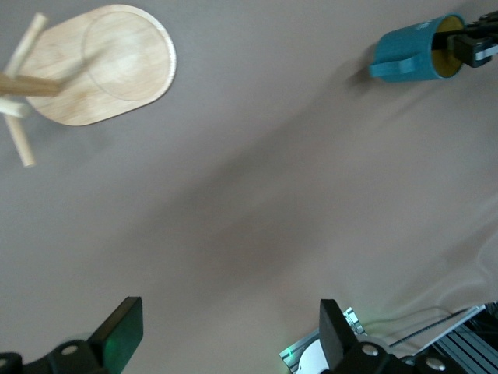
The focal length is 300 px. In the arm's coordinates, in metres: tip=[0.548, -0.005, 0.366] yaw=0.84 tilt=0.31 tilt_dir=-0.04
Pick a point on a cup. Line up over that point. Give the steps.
Cup: at (405, 56)
Going straight down, the gripper lands at: (200, 158)
Gap right in the picture: about 0.300 m
Gap up in the picture: about 0.152 m
Picture right, in the arm's axes = (cos(yaw), sin(yaw)) = (cos(0.84), sin(0.84)) = (0.667, 0.745)
Picture up, in the arm's axes = (-sin(yaw), cos(yaw)) = (-0.745, 0.667)
Move = gap right * picture right + gap up * picture up = 0.300 * (0.667, 0.745) + 0.152 * (-0.745, 0.667) = (0.087, 0.325) m
New position = tip + move = (0.548, -0.005) + (0.087, 0.325) = (0.635, 0.320) m
Length of the move = sqrt(0.087^2 + 0.325^2) = 0.336 m
Lined up before moving (within 0.02 m)? 0.336 >= 0.02, so no
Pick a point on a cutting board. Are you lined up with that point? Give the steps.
Cutting board: at (110, 56)
Going straight down, the gripper lands at: (200, 158)
Gap right in the picture: about -0.117 m
Gap up in the picture: about 0.159 m
Picture right, in the arm's axes = (cos(yaw), sin(yaw)) = (cos(0.84), sin(0.84)) = (0.667, 0.745)
Picture up, in the arm's axes = (-sin(yaw), cos(yaw)) = (-0.745, 0.667)
Move = gap right * picture right + gap up * picture up = -0.117 * (0.667, 0.745) + 0.159 * (-0.745, 0.667) = (-0.196, 0.019) m
New position = tip + move = (0.548, -0.005) + (-0.196, 0.019) = (0.352, 0.014) m
Length of the move = sqrt((-0.196)^2 + 0.019^2) = 0.197 m
Lined up (within 0.02 m)? 0.197 >= 0.02, so no
